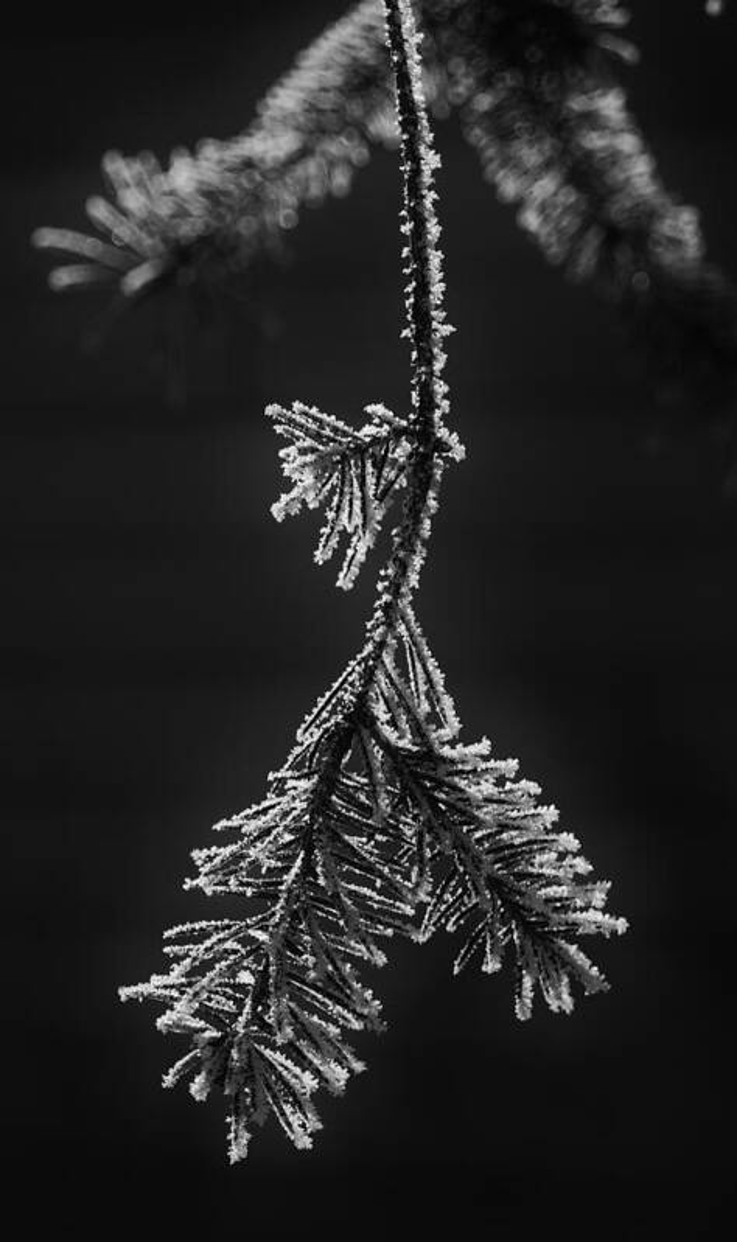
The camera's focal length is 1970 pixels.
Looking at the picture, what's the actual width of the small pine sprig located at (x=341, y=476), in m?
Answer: 0.027 meters
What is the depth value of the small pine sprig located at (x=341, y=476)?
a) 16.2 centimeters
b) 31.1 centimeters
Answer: b)
